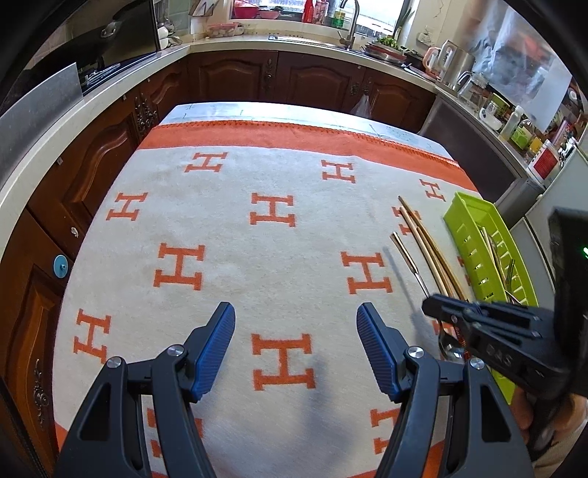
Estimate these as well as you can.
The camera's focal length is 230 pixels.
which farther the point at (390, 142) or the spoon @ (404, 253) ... the point at (390, 142)
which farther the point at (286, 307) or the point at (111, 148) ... the point at (111, 148)
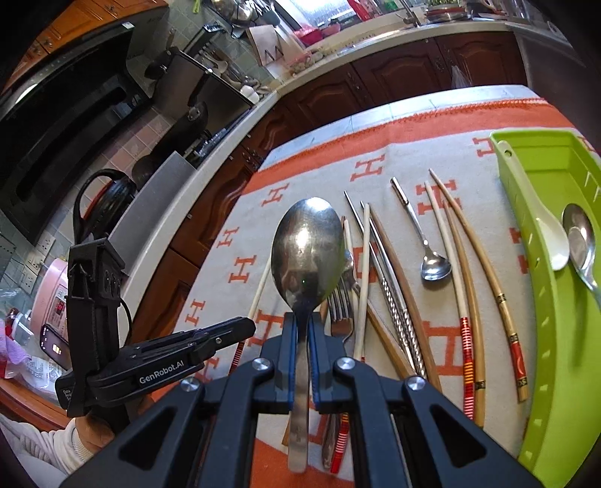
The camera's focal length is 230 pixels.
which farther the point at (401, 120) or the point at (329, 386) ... the point at (401, 120)
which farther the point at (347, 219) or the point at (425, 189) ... the point at (347, 219)
